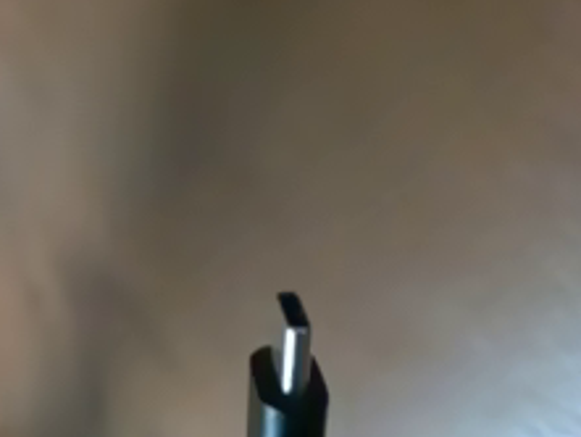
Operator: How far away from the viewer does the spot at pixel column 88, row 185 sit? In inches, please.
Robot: 13.4 inches
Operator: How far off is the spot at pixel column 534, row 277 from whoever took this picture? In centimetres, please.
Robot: 18.6 centimetres
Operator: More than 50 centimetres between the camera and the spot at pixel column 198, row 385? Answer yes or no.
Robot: no
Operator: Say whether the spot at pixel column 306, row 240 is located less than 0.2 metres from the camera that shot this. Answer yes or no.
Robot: no
